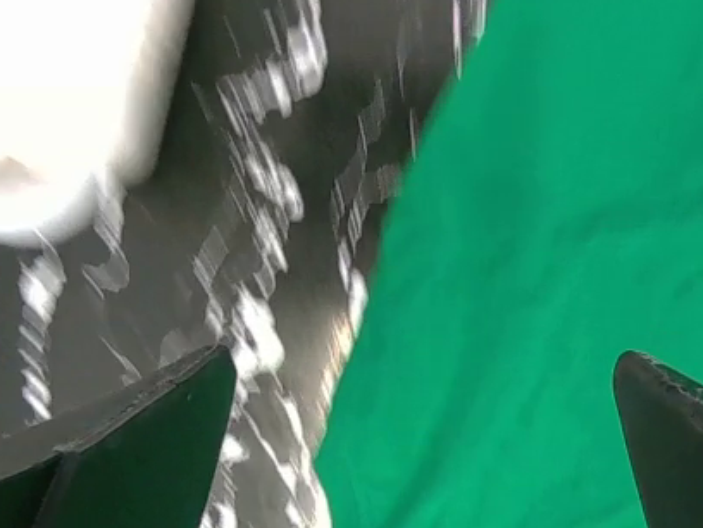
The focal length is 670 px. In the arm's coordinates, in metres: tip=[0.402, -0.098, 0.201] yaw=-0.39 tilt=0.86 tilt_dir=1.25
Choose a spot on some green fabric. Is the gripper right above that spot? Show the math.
Green fabric: at (619, 185)
Where the gripper would land: (457, 322)
Offset right in the picture ≈ 0.079 m
Offset up in the picture ≈ 0.068 m
Picture right, in the arm's axes = (cos(yaw), sin(yaw)) = (cos(-0.39), sin(-0.39)) = (0.925, -0.380)
Picture up, in the arm's axes = (-sin(yaw), cos(yaw)) = (0.380, 0.925)
Move = offset right × picture right + offset up × picture up = 0.079 × (0.925, -0.380) + 0.068 × (0.380, 0.925) = (0.099, 0.033) m
Target = tip + move = (0.402, -0.098) + (0.099, 0.033) = (0.501, -0.065) m
Length of the move = √(0.099² + 0.033²) = 0.104 m
Lined up (within 0.02 m)? 0.104 ≥ 0.02, so no
